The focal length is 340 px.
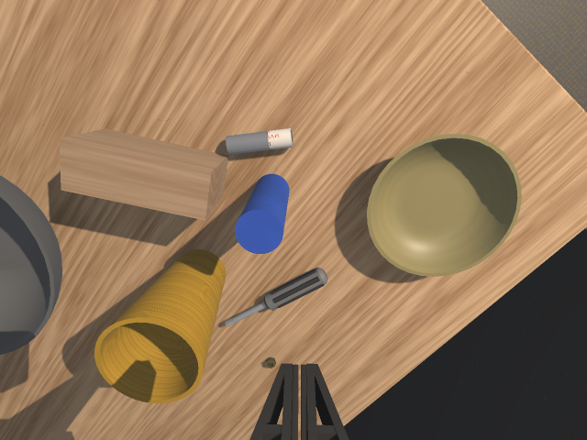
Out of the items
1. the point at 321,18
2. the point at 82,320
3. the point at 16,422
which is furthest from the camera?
the point at 16,422

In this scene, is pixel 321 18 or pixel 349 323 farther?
pixel 349 323

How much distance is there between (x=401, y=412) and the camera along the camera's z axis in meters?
0.693

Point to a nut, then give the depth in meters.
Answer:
(270, 364), 0.349 meters

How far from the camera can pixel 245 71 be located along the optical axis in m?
0.252

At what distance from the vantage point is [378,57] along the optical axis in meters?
0.246

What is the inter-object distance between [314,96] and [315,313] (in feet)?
0.638

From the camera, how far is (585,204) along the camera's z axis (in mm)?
281

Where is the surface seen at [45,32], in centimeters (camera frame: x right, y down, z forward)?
(-17.9, -13.5, 24.7)

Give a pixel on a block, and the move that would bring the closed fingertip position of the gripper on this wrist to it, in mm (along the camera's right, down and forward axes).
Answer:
[143, 172], offset (-100, -79, 120)

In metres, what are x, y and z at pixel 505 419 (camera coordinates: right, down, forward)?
(0.325, 0.305, 0.524)

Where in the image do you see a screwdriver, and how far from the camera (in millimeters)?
[287,292], 301 millimeters

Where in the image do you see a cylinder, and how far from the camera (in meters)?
(263, 215), 0.199 meters

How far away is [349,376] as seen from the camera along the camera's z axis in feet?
1.161

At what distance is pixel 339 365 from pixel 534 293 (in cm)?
46.7

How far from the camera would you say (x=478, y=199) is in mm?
276

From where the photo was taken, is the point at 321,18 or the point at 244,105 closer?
the point at 321,18

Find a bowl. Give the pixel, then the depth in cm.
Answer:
(444,204), 28.0 cm

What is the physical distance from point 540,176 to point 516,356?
0.432 meters

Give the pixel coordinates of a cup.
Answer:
(157, 349)

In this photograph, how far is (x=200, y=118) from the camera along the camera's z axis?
266 millimetres

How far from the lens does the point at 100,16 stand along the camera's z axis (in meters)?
0.242

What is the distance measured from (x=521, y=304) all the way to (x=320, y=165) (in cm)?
55.8
